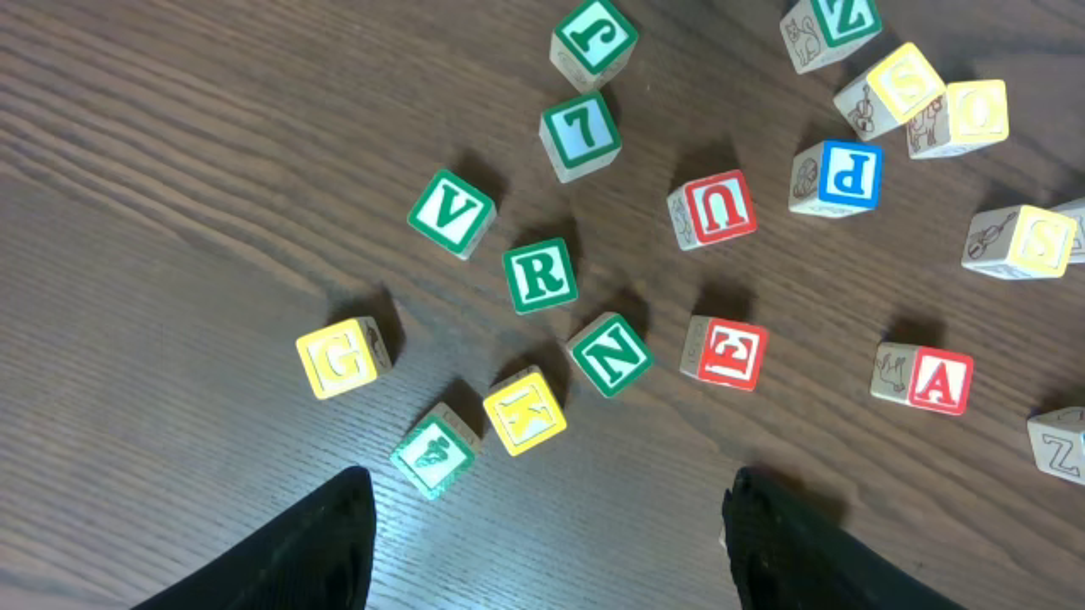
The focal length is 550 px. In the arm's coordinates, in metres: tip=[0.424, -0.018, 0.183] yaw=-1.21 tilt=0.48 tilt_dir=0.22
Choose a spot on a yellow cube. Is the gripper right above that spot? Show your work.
Yellow cube: at (521, 405)
Where the gripper would land: (518, 385)
Offset right in the picture ≈ 0.002 m
Offset up in the picture ≈ -0.009 m
Picture right, in the arm's axes = (cos(yaw), sin(yaw)) = (cos(-1.21), sin(-1.21)) = (0.353, -0.936)
Picture up, in the arm's axes = (-sin(yaw), cos(yaw)) = (0.936, 0.353)
Move = offset right × picture right + offset up × picture up = 0.002 × (0.353, -0.936) + (-0.009) × (0.936, 0.353) = (-0.008, -0.005) m
Target = tip + move = (0.424, -0.018) + (-0.008, -0.005) = (0.416, -0.023) m
Length of the move = √((-0.008)² + (-0.005)²) = 0.009 m
Lined up (within 0.02 m)? 0.009 < 0.02, so yes
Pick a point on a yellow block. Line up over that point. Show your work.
Yellow block: at (906, 82)
Where the gripper would land: (518, 385)
Offset right in the picture ≈ 0.185 m
Offset up in the picture ≈ 0.146 m
Picture right, in the arm's axes = (cos(yaw), sin(yaw)) = (cos(-1.21), sin(-1.21)) = (0.353, -0.936)
Picture up, in the arm's axes = (-sin(yaw), cos(yaw)) = (0.936, 0.353)
Move = offset right × picture right + offset up × picture up = 0.185 × (0.353, -0.936) + 0.146 × (0.936, 0.353) = (0.202, -0.122) m
Target = tip + move = (0.424, -0.018) + (0.202, -0.122) = (0.626, -0.140) m
Length of the move = √(0.202² + (-0.122)²) = 0.236 m
Lined up before the move (within 0.02 m)? 0.236 ≥ 0.02, so no
